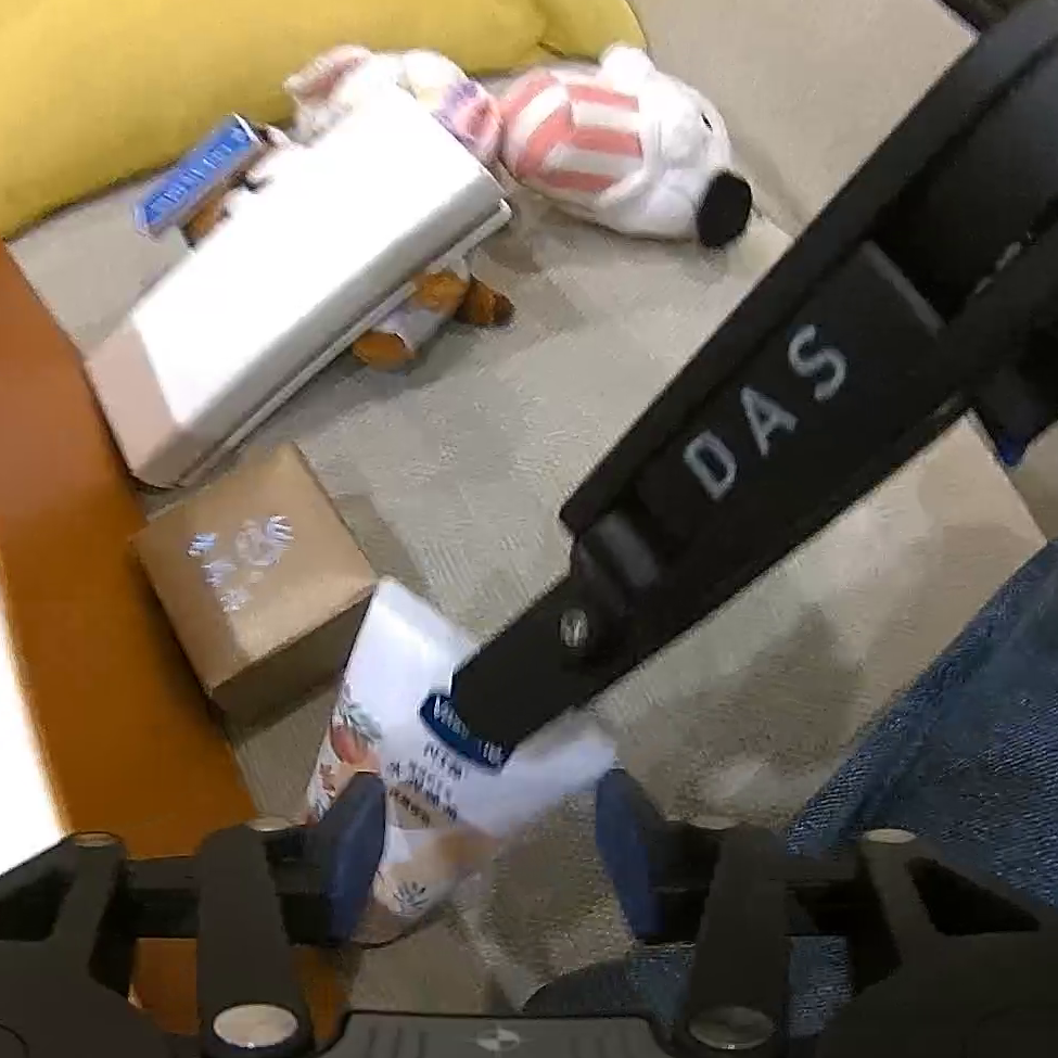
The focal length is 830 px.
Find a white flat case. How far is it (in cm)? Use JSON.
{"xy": [297, 287], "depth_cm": 25.1}
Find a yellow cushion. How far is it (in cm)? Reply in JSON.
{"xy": [221, 4], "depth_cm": 33.7}
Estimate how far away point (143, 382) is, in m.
0.263
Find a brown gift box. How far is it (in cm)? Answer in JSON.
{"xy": [254, 580], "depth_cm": 22.5}
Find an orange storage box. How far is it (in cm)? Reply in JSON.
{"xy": [59, 569], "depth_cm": 17.5}
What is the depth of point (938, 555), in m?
0.289
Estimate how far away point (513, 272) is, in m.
0.334
